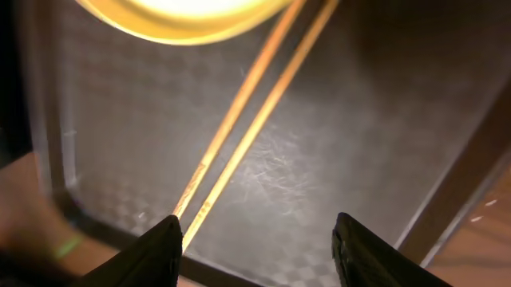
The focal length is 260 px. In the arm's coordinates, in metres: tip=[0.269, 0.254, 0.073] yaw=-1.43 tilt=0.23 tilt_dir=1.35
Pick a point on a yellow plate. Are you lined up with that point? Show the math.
Yellow plate: at (176, 22)
Spot straight below the gripper: (280, 154)
Gap right in the picture ~ -0.063 m
Gap up in the picture ~ 0.080 m
Picture right, in the arm's axes = (cos(yaw), sin(yaw)) = (cos(-1.43), sin(-1.43)) = (0.140, -0.990)
Picture up, in the arm's axes = (-sin(yaw), cos(yaw)) = (0.990, 0.140)
Move = gap right * picture right + gap up * picture up = -0.063 * (0.140, -0.990) + 0.080 * (0.990, 0.140) = (0.070, 0.074) m
Target = tip + move = (0.269, 0.254) + (0.070, 0.074) = (0.339, 0.328) m
Distance to move = sqrt(0.070**2 + 0.074**2) = 0.102 m
Lined up (within 0.02 m)? 0.102 >= 0.02, so no
